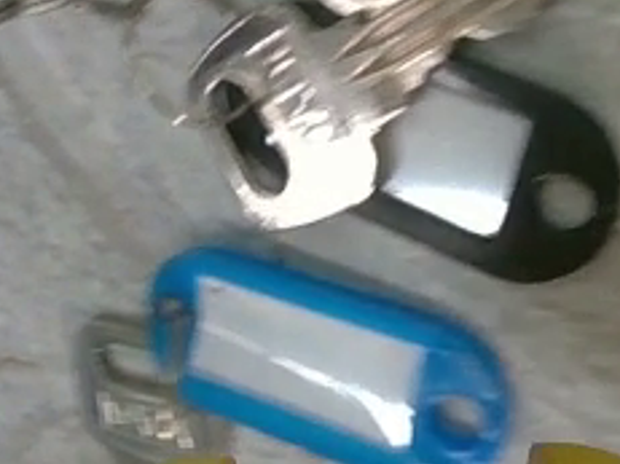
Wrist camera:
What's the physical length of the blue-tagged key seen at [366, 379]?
That's around 49 mm.
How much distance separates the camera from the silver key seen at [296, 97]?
120 mm, roughly.
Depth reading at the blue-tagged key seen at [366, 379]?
Depth: 124 mm.
